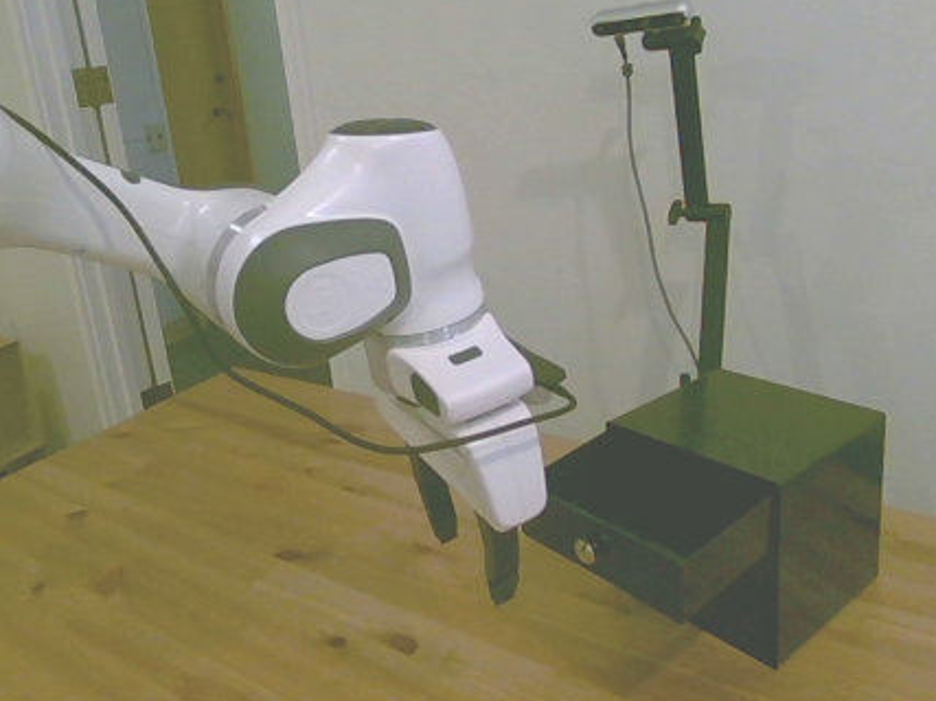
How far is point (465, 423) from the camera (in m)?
0.530
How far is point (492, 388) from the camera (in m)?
0.524
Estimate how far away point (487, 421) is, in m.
0.530
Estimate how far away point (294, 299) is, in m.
0.486
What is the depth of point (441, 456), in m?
0.597
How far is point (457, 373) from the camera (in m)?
0.534
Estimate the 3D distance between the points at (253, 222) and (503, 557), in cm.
29.2
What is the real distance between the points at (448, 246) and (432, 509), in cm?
25.1
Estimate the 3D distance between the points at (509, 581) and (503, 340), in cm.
18.3
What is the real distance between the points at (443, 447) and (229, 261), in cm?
20.1
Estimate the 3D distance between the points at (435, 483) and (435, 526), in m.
0.040
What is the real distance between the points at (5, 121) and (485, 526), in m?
0.389
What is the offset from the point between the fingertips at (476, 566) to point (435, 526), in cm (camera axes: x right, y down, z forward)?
-3.0, -2.2, 2.8
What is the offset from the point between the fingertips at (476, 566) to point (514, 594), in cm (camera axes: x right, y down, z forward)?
2.1, 0.6, -4.2
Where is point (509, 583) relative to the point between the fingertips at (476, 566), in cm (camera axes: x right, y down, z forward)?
1.7, -0.4, -4.9
